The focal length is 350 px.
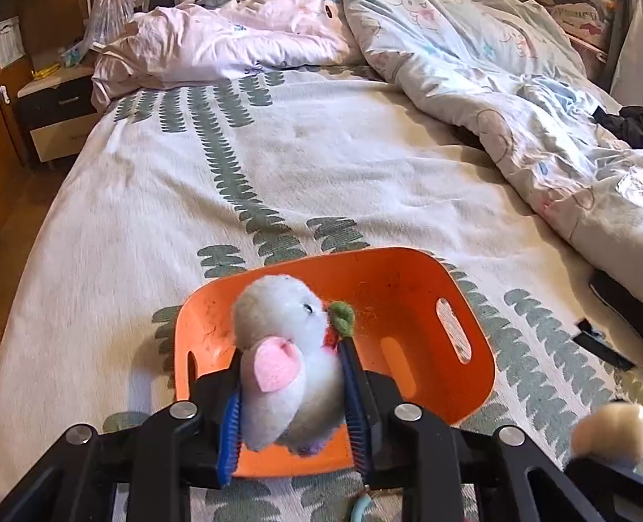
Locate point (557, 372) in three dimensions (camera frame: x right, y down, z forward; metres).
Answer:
(0.223, 0.103, 0.261)

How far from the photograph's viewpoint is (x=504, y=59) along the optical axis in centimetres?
99.4

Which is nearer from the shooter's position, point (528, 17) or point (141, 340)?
point (141, 340)

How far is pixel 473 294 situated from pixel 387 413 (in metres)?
0.267

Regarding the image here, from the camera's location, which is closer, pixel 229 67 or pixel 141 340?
pixel 141 340

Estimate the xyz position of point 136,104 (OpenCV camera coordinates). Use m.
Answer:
(-0.419, -0.365, 0.667)

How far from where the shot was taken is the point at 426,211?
40.7 centimetres

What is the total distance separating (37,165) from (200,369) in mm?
1612

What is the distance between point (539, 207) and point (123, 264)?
0.530 meters

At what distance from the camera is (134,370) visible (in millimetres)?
249

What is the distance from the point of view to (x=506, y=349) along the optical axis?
273 millimetres

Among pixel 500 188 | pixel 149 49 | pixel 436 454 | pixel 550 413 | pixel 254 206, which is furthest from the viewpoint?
pixel 149 49

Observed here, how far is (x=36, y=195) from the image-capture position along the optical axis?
107.6cm

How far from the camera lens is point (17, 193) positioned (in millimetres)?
1045

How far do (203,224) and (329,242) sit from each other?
14.6cm

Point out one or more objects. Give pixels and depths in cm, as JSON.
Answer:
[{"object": "bed", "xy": [187, 206], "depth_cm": 40.4}, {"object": "white plush mouse clip", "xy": [282, 371], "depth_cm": 8.9}, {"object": "orange basket", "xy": [475, 343], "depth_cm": 22.3}]

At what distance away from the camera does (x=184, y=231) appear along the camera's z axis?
0.374 m

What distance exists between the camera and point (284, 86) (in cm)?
66.8
